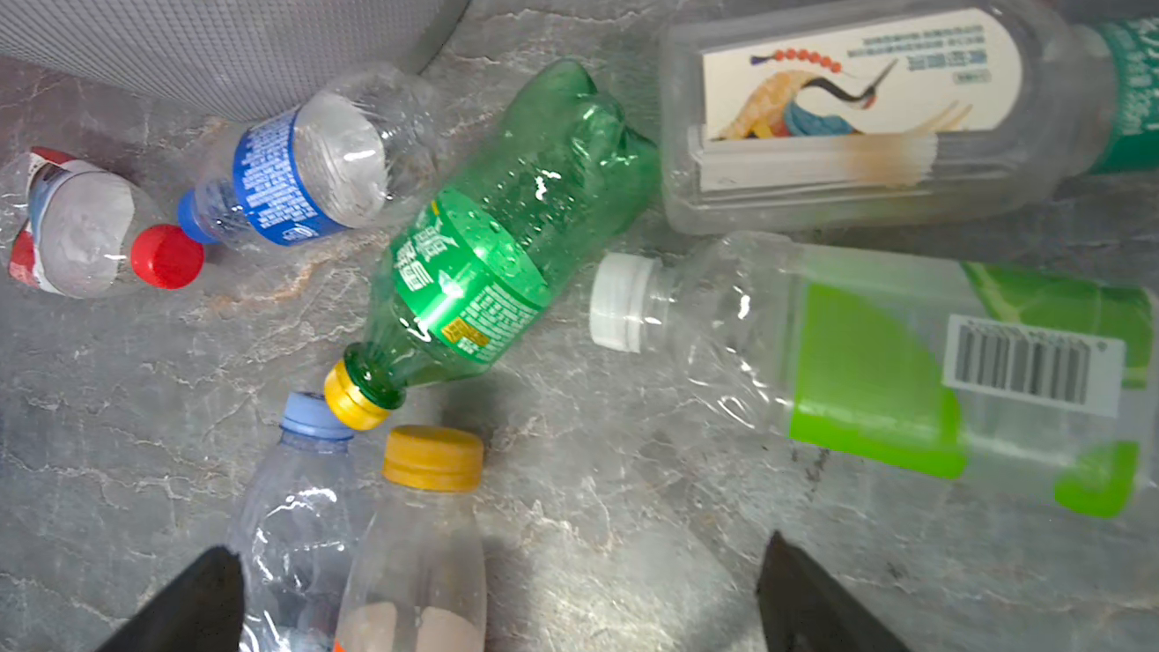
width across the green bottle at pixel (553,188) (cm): 5.6
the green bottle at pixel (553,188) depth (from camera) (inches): 8.2
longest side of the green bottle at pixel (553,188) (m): 0.157
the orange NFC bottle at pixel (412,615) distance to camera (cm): 21.6
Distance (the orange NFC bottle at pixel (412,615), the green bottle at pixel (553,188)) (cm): 15.4
